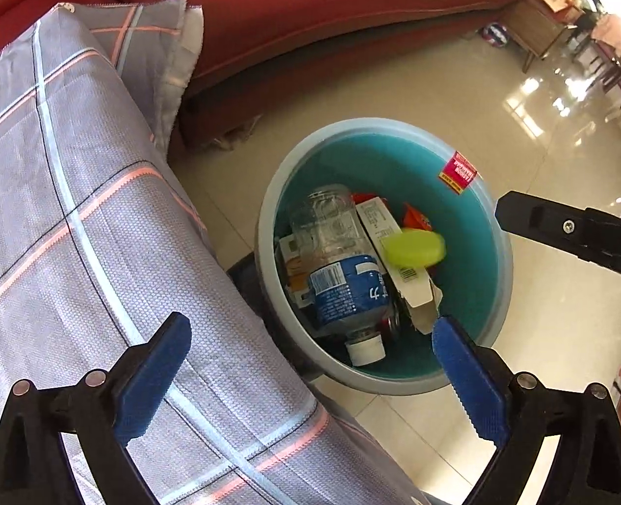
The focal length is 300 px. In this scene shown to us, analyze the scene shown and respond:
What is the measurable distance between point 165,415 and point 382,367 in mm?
181

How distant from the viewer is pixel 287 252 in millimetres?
275

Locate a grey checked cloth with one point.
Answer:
(48, 209)

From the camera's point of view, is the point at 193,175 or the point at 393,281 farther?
the point at 193,175

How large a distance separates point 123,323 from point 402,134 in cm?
26.6

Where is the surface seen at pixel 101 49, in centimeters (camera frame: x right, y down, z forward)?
(-19.9, -18.8, 18.5)

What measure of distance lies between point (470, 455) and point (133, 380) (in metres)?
0.882

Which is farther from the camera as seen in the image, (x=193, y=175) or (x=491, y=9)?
(x=491, y=9)

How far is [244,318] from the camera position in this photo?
142mm

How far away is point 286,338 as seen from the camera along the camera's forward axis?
0.193 meters

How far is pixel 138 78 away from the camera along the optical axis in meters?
0.274

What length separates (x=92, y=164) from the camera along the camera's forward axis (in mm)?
140

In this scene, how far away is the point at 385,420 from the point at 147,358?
66.2 centimetres

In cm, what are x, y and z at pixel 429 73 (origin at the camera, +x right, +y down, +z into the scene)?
(45.5, -67.0, 93.6)

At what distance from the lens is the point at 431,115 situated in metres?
0.869

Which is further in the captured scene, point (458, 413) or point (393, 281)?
point (458, 413)

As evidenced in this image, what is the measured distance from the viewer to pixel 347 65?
0.623m

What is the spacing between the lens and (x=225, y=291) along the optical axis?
5.68 inches
